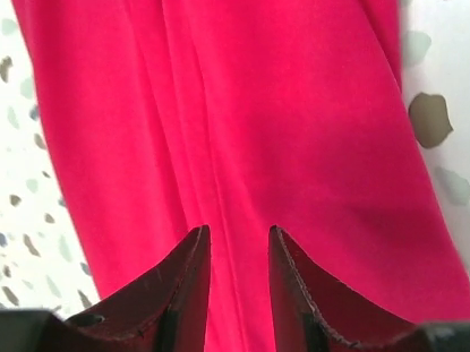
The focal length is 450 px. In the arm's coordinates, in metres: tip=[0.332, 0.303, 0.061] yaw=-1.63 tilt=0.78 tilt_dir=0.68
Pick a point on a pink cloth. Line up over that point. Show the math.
Pink cloth: at (214, 46)
Going straight down, the gripper lands at: (293, 201)
Gap right in the picture ≈ -0.035 m
Gap up in the picture ≈ 0.059 m
Picture right, in the arm's axes = (cos(yaw), sin(yaw)) = (cos(-1.63), sin(-1.63)) = (-0.059, -0.998)
Picture up, in the arm's axes = (-sin(yaw), cos(yaw)) = (0.998, -0.059)
Move = gap right * picture right + gap up * picture up = -0.035 * (-0.059, -0.998) + 0.059 * (0.998, -0.059) = (0.061, 0.031) m
Goal = tip + move = (0.332, 0.303) + (0.061, 0.031) = (0.393, 0.334) m
Distance to move = sqrt(0.061^2 + 0.031^2) = 0.068 m
Already lined up (within 0.02 m)? 0.068 >= 0.02, so no
